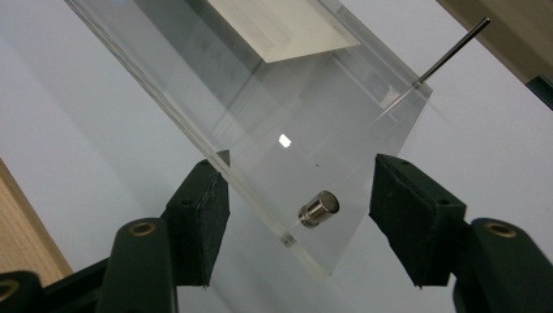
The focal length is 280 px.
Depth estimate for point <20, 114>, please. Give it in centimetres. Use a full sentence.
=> The photo places point <20, 114> at a depth of 14.0 cm.
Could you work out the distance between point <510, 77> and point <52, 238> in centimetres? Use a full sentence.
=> The distance separating point <510, 77> and point <52, 238> is roughly 49.7 cm.
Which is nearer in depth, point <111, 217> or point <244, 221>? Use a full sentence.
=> Comparing point <111, 217> and point <244, 221>, the smaller distance from the camera belongs to point <111, 217>.
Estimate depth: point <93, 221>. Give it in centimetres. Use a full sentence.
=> Point <93, 221> sits 13.5 cm from the camera.
